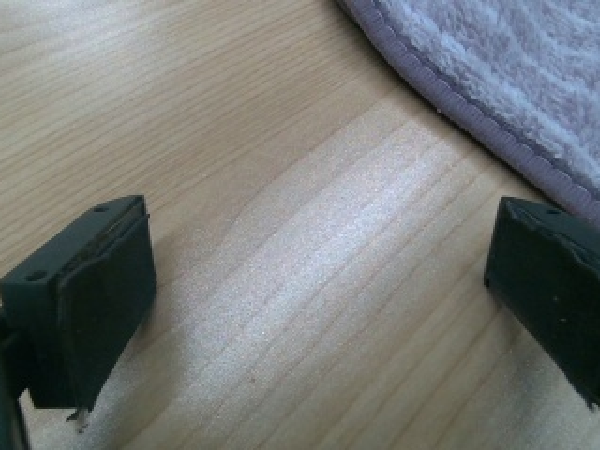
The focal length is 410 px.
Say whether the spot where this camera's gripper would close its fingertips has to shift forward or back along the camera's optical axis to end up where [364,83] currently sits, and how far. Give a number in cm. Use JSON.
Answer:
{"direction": "forward", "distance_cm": 1.9}

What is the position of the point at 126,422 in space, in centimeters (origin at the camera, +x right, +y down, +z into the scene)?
(-3.8, 4.4, 8.8)

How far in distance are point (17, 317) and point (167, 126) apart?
7.5 centimetres

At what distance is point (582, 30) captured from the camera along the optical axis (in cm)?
13.3

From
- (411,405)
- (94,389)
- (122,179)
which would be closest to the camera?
(94,389)

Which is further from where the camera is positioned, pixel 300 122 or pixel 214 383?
pixel 300 122

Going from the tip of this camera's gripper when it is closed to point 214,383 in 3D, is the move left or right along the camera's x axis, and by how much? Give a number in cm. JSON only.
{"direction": "left", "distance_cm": 2.8}

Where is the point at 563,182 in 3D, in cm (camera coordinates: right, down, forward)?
(7.1, -1.1, 11.0)

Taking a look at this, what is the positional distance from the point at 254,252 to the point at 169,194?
29mm

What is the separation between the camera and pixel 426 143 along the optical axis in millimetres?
122

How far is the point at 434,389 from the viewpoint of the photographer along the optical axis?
9.4 centimetres

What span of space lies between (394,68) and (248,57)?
48mm

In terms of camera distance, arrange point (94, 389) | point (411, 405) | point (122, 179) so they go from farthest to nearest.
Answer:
point (122, 179)
point (411, 405)
point (94, 389)

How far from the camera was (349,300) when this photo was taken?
0.333ft

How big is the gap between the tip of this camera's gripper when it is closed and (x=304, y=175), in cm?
1.8

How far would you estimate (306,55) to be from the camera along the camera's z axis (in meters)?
0.135

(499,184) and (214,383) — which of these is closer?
(214,383)

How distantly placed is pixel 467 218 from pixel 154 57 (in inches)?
4.32

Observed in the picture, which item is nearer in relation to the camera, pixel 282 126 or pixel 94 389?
pixel 94 389

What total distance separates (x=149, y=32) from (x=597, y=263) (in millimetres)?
142

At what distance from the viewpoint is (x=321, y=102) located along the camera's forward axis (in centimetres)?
12.7

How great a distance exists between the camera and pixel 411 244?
108mm

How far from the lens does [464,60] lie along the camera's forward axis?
0.121 metres

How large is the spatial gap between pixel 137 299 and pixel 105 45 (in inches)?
3.77

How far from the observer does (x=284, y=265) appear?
0.105 m

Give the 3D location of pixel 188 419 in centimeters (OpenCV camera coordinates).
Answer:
(-2.5, 4.3, 8.9)

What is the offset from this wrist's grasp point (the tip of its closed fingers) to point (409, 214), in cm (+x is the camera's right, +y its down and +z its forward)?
(2.2, -0.5, 0.0)
